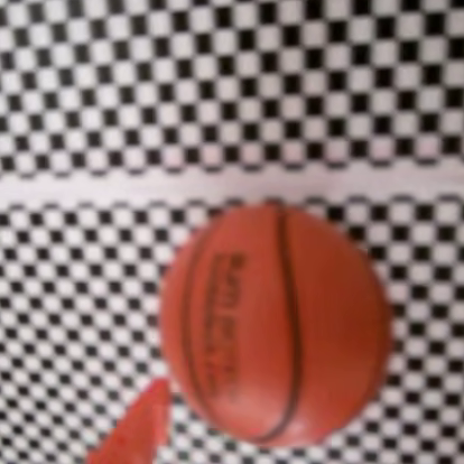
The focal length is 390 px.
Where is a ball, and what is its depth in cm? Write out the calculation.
Pixel: (276, 324)
Edge pixels: (189, 242), (360, 412)
Size in pixels = √((360 − 189)² + (412 − 242)²) = 241 px
Physical size ≈ 5.1 cm
Depth = focal length × physical size / size in pixels = 390 × 5.1 / 241 = 8.3 cm
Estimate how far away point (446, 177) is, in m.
0.118
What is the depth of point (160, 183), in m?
0.129
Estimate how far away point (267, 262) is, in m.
0.082
